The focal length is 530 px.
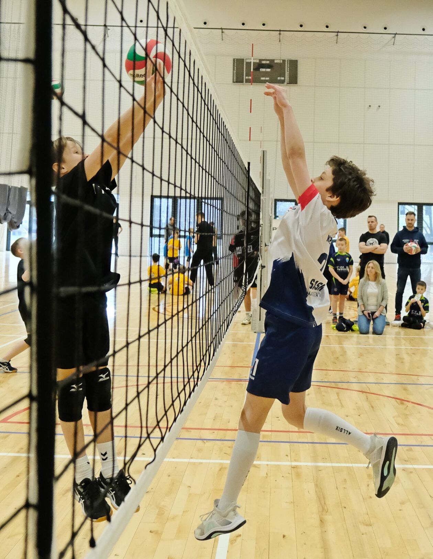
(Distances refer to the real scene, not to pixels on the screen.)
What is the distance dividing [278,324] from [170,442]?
25.5 inches

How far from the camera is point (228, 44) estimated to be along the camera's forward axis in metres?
15.1

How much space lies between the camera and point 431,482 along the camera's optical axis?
108 inches

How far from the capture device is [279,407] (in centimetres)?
395

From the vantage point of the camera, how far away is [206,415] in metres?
3.74

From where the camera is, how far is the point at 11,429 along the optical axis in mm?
3383

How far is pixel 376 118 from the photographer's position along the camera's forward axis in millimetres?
15875

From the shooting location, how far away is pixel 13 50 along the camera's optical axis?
14188 mm

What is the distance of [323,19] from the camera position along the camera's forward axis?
14.3m

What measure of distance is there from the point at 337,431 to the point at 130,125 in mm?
1496

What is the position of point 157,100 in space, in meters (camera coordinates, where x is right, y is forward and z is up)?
(-0.21, 1.87, 0.64)

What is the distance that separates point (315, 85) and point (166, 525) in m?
15.4

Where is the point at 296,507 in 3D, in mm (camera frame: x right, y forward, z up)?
(374, 2463, -1071)

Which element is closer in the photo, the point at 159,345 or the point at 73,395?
the point at 73,395

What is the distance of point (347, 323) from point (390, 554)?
5.19 m

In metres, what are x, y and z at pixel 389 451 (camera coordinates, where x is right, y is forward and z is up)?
(0.73, 2.23, -0.73)

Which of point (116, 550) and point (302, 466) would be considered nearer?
point (116, 550)

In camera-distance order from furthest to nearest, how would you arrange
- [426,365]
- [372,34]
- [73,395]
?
[372,34] → [426,365] → [73,395]

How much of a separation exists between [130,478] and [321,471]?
1.36m

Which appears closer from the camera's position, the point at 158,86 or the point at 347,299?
the point at 158,86

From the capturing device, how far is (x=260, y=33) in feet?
48.5

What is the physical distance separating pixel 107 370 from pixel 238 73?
15007 mm

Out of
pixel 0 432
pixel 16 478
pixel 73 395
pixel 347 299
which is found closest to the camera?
pixel 73 395
